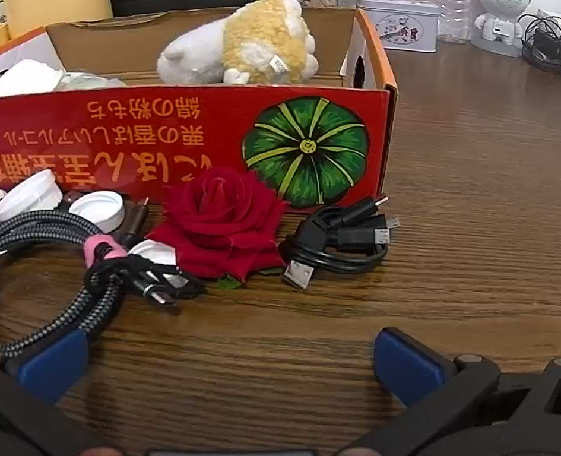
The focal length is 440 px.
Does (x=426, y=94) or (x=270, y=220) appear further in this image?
(x=426, y=94)

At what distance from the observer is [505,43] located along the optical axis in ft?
1.823

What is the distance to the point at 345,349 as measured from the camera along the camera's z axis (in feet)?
0.533

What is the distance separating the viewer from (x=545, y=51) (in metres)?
0.531

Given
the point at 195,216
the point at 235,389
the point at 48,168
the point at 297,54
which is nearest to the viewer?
the point at 235,389

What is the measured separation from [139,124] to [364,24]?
19.3 cm

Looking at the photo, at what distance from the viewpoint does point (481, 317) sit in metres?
0.173

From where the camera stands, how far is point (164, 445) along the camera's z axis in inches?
5.09

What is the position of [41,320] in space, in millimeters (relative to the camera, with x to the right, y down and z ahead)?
(-102, 41, 168)

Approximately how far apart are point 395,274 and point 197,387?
3.95 inches

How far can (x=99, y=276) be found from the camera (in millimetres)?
168

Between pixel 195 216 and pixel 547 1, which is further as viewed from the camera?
pixel 547 1

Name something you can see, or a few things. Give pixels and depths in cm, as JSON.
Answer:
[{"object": "red box", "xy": [143, 148], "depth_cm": 21.1}, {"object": "bench", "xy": [498, 212], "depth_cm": 23.4}]

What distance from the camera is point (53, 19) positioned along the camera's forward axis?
42.7 centimetres

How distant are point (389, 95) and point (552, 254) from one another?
123 mm

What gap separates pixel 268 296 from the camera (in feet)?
0.607

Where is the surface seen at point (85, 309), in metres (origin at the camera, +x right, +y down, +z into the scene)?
(-0.077, 0.033, 0.162)

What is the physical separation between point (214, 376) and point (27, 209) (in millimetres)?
136
